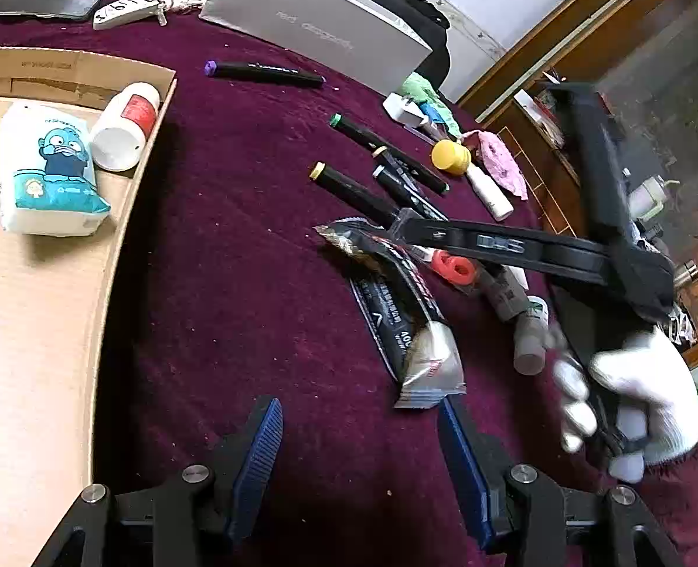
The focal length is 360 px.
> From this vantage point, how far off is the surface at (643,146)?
91.8 cm.
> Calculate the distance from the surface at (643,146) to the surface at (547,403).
125.7 cm.
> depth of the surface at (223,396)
14.2 cm.
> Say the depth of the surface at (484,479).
7.0 cm.
